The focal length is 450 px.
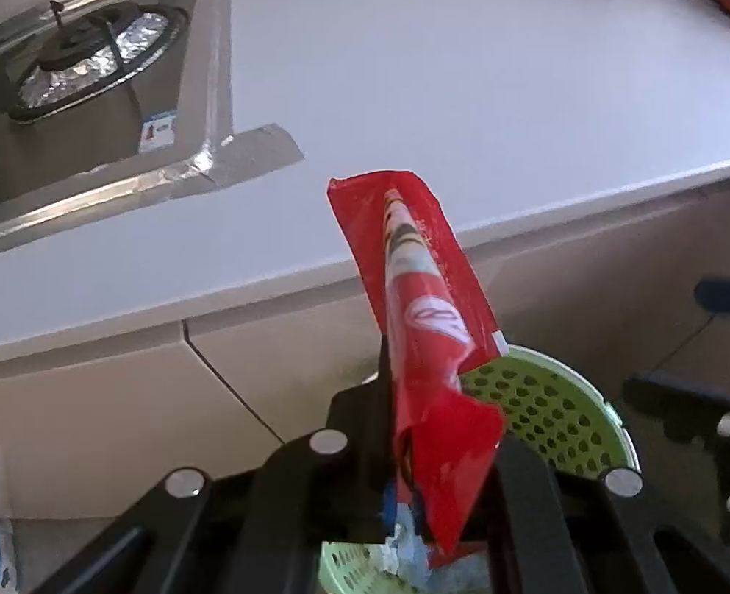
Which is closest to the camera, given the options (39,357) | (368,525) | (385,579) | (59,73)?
(368,525)

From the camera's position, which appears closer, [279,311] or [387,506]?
[387,506]

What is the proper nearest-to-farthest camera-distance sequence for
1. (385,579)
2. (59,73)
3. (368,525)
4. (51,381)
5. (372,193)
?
(368,525) < (372,193) < (51,381) < (59,73) < (385,579)

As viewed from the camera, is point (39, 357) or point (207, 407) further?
point (207, 407)

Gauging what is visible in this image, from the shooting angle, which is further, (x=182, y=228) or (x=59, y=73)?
(x=59, y=73)

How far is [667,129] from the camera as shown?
0.29 m

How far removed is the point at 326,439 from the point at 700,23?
0.71 meters

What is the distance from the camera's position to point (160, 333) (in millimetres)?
274

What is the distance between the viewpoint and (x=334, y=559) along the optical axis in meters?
0.32

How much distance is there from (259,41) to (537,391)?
412mm

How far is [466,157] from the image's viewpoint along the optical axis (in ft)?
0.89

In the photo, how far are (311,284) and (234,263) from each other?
0.04m

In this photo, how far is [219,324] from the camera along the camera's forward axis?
0.906 ft

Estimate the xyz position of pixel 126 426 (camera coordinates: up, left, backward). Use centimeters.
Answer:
(-12.9, 23.0, -38.2)

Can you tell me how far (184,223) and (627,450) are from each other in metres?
0.37

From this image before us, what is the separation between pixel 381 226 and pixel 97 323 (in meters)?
0.18

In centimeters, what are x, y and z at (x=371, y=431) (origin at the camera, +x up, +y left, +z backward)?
(-2.6, -0.1, -8.4)

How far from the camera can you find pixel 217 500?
0.07 meters

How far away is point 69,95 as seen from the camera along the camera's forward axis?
0.32 m

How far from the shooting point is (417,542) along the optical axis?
43.4 cm

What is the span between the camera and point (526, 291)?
0.35 m

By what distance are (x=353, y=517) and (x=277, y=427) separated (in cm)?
42.1

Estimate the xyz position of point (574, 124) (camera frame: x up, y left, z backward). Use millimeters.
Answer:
(124, -152, -288)
